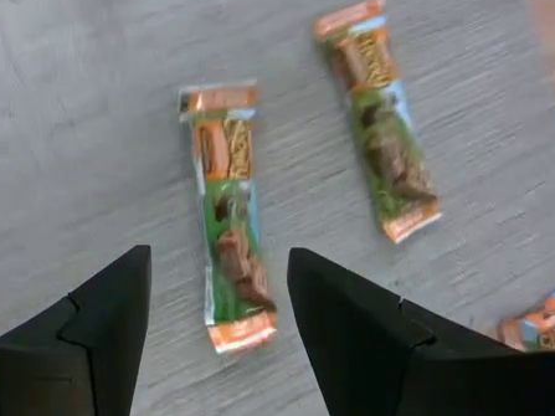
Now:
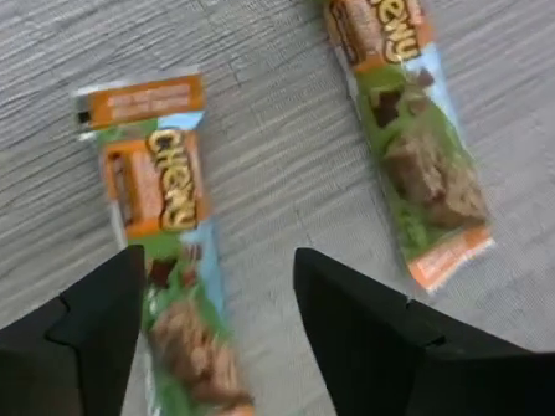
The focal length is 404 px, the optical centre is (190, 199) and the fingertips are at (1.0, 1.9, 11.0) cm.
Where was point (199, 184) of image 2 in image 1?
[251, 153]
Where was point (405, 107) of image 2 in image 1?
[379, 116]
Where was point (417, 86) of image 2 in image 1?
[387, 103]
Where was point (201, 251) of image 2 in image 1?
[250, 197]
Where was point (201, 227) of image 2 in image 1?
[250, 182]
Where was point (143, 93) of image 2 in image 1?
[220, 94]
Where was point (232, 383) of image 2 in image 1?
[264, 289]
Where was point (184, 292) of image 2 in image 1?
[239, 220]
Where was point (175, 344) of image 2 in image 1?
[231, 254]
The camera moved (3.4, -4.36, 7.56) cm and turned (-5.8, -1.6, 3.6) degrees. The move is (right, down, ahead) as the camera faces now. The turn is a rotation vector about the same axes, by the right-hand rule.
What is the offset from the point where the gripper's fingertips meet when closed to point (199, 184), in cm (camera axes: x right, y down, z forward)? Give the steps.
In image 1: (251, 153)
Lens distortion: small
With the camera's turn undone = (251, 153) rotated by (5.8, 1.6, -3.6) degrees = (259, 106)
Shift in y = 106 − 184 = -78 px
Pixels from centre = 106 − 199 = -93 px
Depth = (focal length × move down − pixels from centre × move ahead) ÷ shift = (404 × (-4.36) − (-93) × 7.56) ÷ (-78) = (-1761.44 − (-703.08)) ÷ (-78) = -1058.36 ÷ (-78) = 13.6 cm
Right of the camera = (x − centre x) × depth ÷ focal length = (199 − 190) × 13.6 ÷ 404 = 0.3 cm
Down from the camera = (y − centre y) × depth ÷ focal length = (184 − 199) × 13.6 ÷ 404 = -0.5 cm
Offset = (right, down, depth) − fingertips = (0.3, -0.5, 13.6) − (1.0, 1.9, 11.0) = (-0.7, -2.4, 2.6) cm
Would the fingertips close on that exact spot? no
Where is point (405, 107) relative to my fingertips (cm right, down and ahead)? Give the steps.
In image 1: (379, 116)
Lens distortion: small
With the camera's turn undone = (379, 116) rotated by (5.8, 1.6, -3.6) degrees = (391, 58)
Shift in y = 58 − 107 = -49 px
Pixels from centre = 58 − 199 = -141 px
Depth = (focal length × move down − pixels from centre × move ahead) ÷ shift = (404 × (-4.36) − (-141) × 7.56) ÷ (-49) = (-1761.44 − (-1065.96)) ÷ (-49) = -695.48 ÷ (-49) = 14.2 cm
Right of the camera = (x − centre x) × depth ÷ focal length = (405 − 190) × 14.2 ÷ 404 = 7.6 cm
Down from the camera = (y − centre y) × depth ÷ focal length = (107 − 199) × 14.2 ÷ 404 = -3.2 cm
Offset = (right, down, depth) − fingertips = (7.6, -3.2, 14.2) − (1.0, 1.9, 11.0) = (6.6, -5.1, 3.2) cm
Would the fingertips close on that exact spot? no
